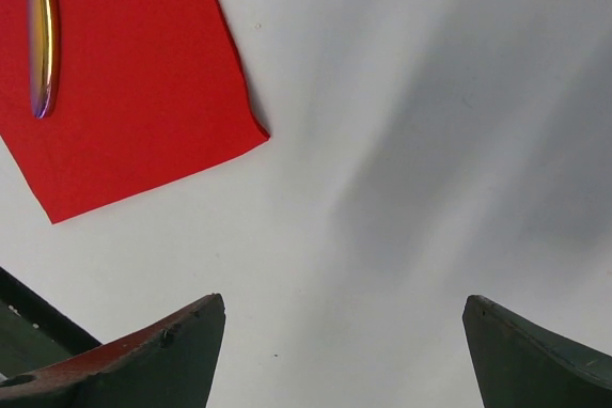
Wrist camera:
Would nudging the camera rightward bring the iridescent utensil near (44, 17) closer to the middle of the view? Answer: no
Panning which way, left or right, would be a mistake if you want the iridescent utensil near (44, 17) centred in the shot? Answer: right
